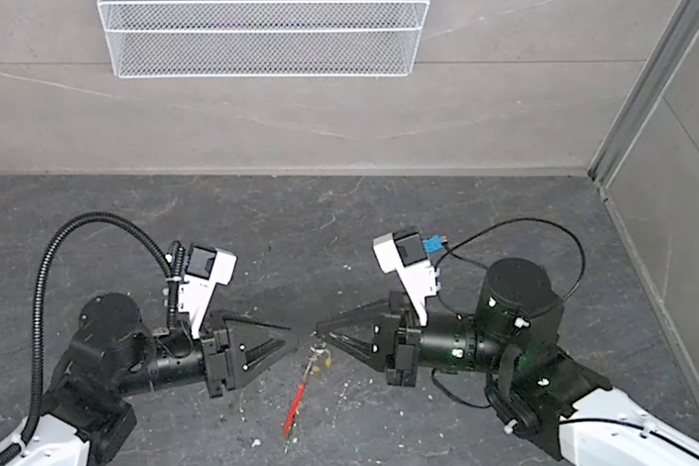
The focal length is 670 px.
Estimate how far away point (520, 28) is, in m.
1.04
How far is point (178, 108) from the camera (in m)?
1.16
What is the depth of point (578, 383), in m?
0.60
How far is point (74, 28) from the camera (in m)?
1.02
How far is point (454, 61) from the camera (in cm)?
107.8
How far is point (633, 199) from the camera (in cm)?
120.2
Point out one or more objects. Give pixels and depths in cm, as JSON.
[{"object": "white wire mesh basket", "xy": [225, 30], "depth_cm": 94.8}]
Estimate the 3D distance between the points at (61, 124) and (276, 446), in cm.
65.7
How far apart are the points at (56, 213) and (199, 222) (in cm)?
25.1
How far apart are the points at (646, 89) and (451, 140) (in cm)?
31.3
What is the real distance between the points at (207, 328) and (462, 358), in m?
0.26
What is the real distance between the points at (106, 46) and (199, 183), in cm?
36.3
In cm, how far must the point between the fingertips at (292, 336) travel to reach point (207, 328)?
10.0
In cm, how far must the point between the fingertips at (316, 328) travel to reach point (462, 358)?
14.8
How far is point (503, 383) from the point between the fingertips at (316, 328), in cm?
18.8
